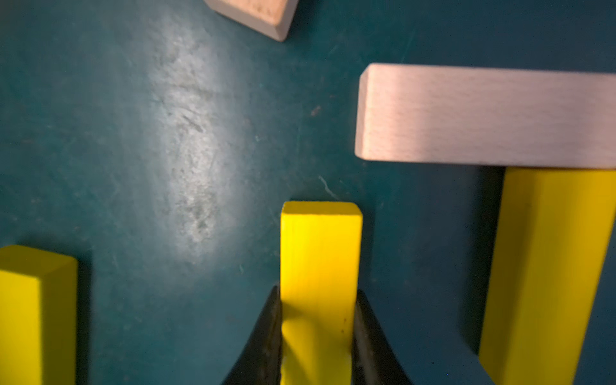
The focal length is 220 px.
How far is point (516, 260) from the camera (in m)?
0.085
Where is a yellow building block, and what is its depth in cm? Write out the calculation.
Location: (319, 226)
Edges: (280, 293), (356, 294)
Apparent span = √((356 - 280)² + (294 - 293)²) = 76 px
Real span ≈ 2.7 cm
Distance from the camera = focal length × real span / apparent span = 220 × 2.7 / 76 = 7.8 cm
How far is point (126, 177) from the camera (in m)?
0.091
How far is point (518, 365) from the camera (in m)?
0.085
